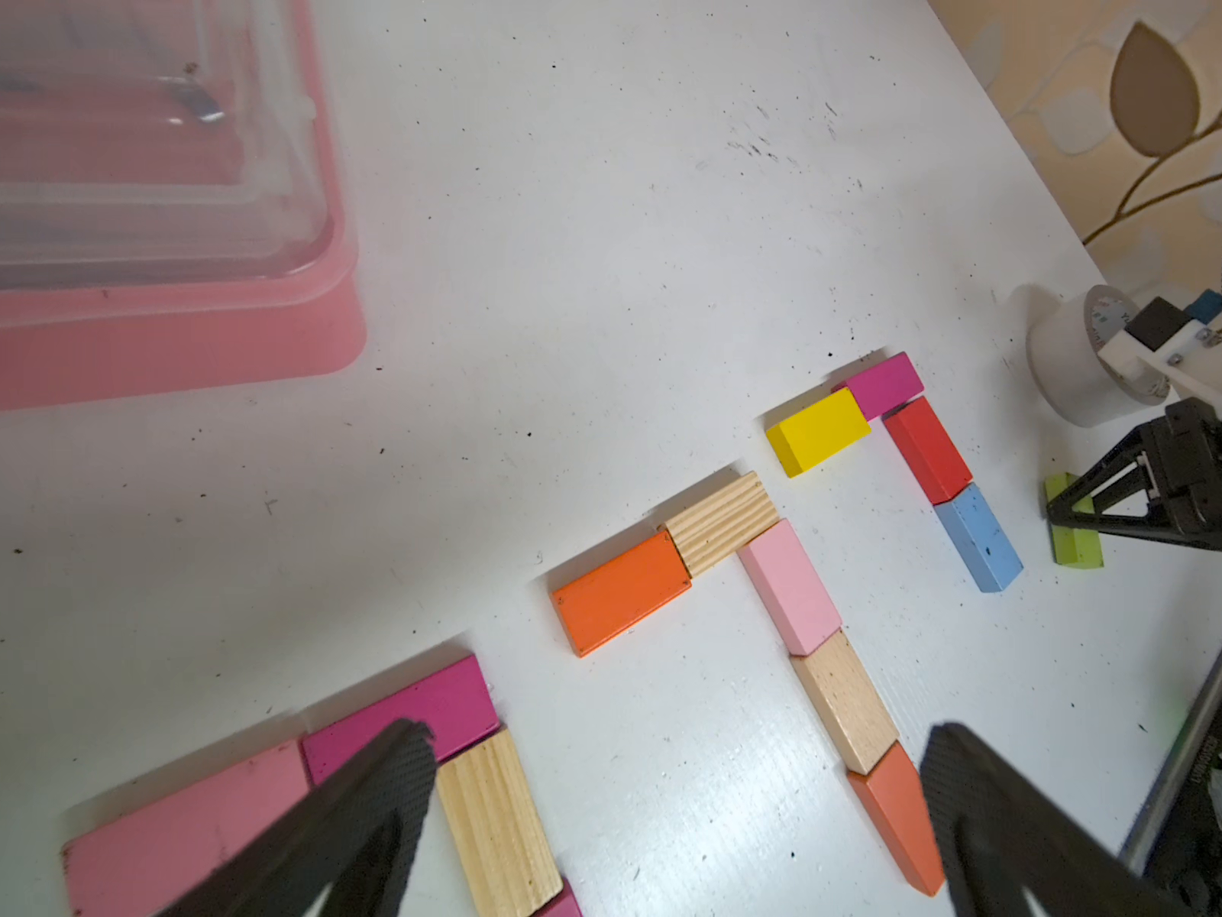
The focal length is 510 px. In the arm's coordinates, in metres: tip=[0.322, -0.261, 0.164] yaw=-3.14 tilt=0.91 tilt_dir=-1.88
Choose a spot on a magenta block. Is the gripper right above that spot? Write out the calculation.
Magenta block: at (425, 706)
Spot straight below the gripper: (558, 708)
Error right in the picture ≈ -0.051 m
Error up in the picture ≈ 0.002 m
Picture right, in the arm's axes = (cos(yaw), sin(yaw)) = (cos(-3.14), sin(-3.14)) = (-1.000, -0.002)
Picture up, in the arm's axes = (-sin(yaw), cos(yaw)) = (0.002, -1.000)
Move = error right × picture right + error up × picture up = -0.051 × (-1.000, -0.002) + 0.002 × (0.002, -1.000) = (0.051, -0.002) m
Target = tip + move = (0.322, -0.261) + (0.051, -0.002) = (0.373, -0.263) m
Length of the move = √(0.051² + (-0.002)²) = 0.051 m
Lined up (within 0.02 m)? 0.051 ≥ 0.02, so no
